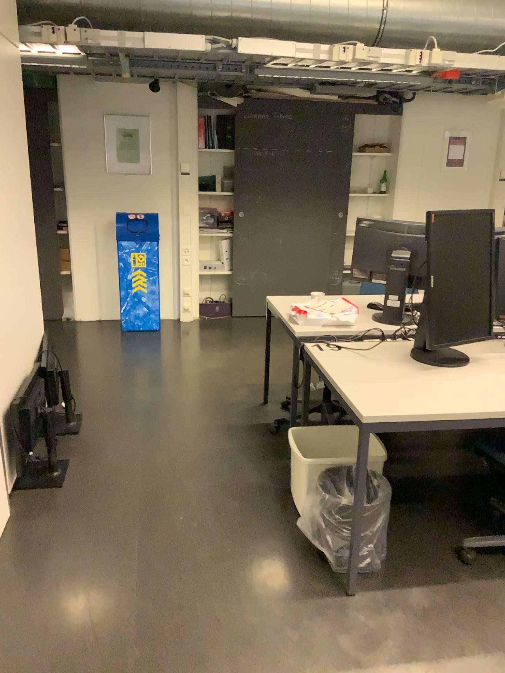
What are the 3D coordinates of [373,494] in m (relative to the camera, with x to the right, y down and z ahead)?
(0.49, 0.66, 2.24)

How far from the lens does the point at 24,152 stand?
280cm

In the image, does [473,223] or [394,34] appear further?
[394,34]

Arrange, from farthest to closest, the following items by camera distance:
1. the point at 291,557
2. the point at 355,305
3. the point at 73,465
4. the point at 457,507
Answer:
the point at 355,305 > the point at 73,465 > the point at 457,507 > the point at 291,557

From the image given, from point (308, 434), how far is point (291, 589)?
790 millimetres

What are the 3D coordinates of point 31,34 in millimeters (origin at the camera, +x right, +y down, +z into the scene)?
(-1215, -1631, 3094)

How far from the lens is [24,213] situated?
2834 mm

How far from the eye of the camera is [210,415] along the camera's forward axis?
3.58 meters

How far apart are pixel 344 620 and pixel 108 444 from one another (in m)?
1.69

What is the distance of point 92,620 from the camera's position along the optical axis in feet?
6.36

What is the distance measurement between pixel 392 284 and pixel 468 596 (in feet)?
5.34

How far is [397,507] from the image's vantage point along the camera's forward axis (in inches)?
104

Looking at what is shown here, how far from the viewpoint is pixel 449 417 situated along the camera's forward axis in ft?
6.28

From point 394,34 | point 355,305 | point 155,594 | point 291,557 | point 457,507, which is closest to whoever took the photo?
point 155,594

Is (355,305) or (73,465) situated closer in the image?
(73,465)

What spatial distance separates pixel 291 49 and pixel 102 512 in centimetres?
275

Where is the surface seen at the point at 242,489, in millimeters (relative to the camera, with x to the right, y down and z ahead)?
(-47, 790, 2766)

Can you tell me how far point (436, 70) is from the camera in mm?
3467

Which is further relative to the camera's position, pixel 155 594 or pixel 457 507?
pixel 457 507

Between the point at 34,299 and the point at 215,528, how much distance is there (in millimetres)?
1495

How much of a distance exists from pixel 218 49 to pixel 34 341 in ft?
6.42

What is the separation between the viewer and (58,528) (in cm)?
241

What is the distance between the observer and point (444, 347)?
7.77ft
